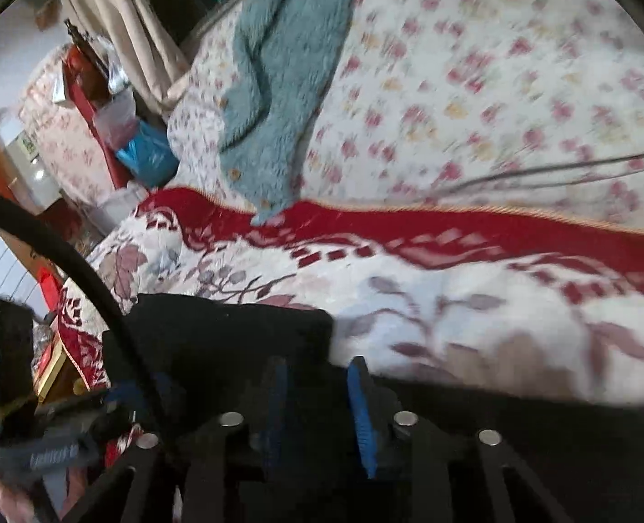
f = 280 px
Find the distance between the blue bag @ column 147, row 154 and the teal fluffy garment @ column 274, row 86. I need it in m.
~0.740 m
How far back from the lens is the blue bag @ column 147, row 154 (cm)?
~88.6 cm
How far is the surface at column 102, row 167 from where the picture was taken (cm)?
~112.1 cm
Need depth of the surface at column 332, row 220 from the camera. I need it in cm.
~41.7 cm
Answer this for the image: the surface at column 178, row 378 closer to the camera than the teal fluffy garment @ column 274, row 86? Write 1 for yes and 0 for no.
1
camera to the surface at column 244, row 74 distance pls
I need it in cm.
~43.2 cm
